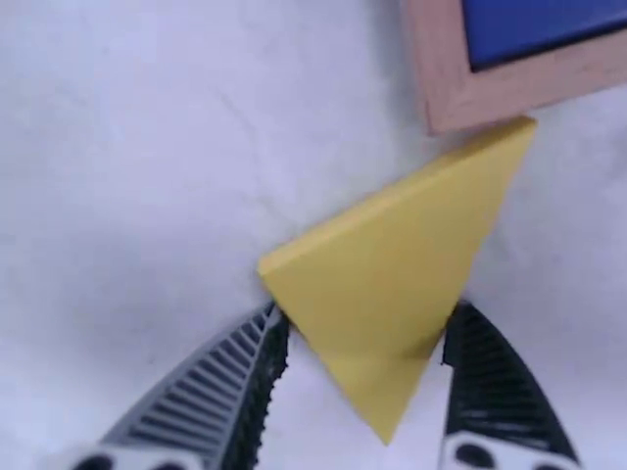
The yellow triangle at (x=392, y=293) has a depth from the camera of 112 millimeters.
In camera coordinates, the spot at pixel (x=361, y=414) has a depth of 131 millimeters.
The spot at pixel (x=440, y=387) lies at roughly 128 millimeters from the camera.
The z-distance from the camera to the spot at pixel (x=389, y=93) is 94 millimeters.
